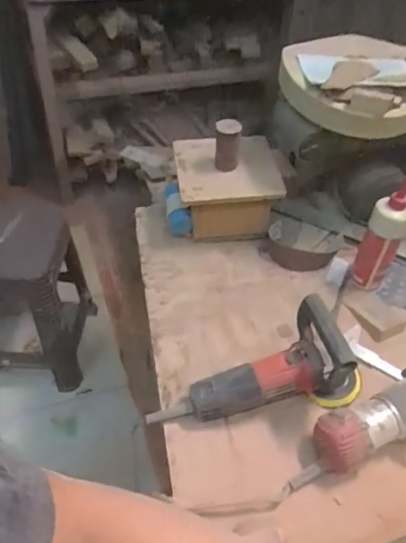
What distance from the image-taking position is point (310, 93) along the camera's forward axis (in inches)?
33.78

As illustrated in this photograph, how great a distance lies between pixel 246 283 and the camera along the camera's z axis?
3.212 ft

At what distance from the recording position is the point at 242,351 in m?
0.875

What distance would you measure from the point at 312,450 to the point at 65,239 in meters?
1.071

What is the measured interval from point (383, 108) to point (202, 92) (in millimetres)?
1393

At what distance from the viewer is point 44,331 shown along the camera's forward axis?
1.445 meters

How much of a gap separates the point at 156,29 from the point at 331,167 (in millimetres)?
959

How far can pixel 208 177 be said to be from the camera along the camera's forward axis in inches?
38.95

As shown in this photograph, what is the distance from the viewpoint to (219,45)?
190.3 cm

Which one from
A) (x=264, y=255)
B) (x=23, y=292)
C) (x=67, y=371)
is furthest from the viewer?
(x=67, y=371)

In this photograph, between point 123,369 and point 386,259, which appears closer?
point 386,259

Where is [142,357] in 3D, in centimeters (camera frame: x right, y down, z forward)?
(-20.2, 28.5, 166.4)

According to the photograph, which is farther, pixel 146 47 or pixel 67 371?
pixel 146 47

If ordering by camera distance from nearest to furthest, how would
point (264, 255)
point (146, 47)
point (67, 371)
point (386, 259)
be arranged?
point (386, 259) < point (264, 255) < point (67, 371) < point (146, 47)

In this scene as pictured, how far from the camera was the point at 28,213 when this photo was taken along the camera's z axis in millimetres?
1596

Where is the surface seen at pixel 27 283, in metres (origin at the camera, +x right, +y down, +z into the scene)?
(-0.455, 0.030, 1.299)

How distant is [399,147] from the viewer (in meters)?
0.980

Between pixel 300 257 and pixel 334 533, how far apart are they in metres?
0.520

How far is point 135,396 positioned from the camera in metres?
1.588

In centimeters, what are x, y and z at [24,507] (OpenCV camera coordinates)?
(-9.0, 11.8, 25.2)

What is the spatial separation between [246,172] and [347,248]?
0.267 m

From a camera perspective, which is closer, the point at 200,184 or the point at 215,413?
the point at 215,413

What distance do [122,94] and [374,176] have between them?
3.888ft
